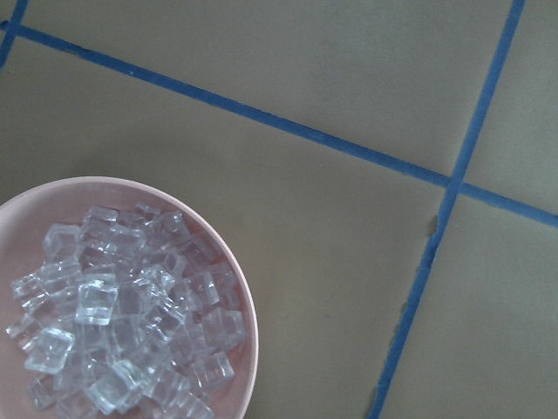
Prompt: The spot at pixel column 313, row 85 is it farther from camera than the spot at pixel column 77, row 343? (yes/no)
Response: Yes

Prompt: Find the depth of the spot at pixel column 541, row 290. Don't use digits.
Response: Thirty-three centimetres

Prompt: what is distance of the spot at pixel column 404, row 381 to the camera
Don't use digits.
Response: Thirty-three centimetres

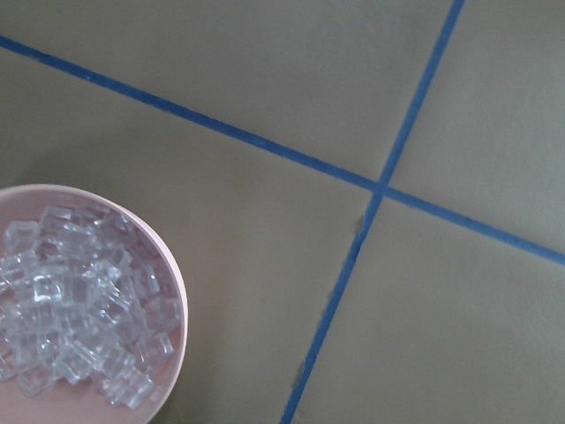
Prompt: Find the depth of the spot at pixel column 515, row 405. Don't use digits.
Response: Thirty-nine centimetres

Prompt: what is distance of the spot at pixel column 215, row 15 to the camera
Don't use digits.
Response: Thirty-seven centimetres

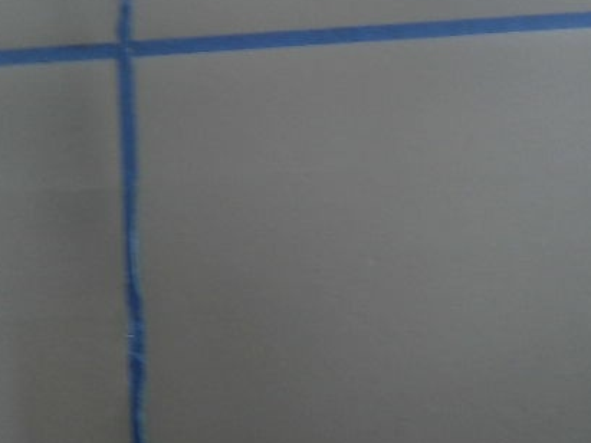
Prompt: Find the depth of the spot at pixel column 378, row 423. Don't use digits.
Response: Thirty-nine centimetres

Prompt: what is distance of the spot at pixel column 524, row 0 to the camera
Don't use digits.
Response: Thirty-nine centimetres

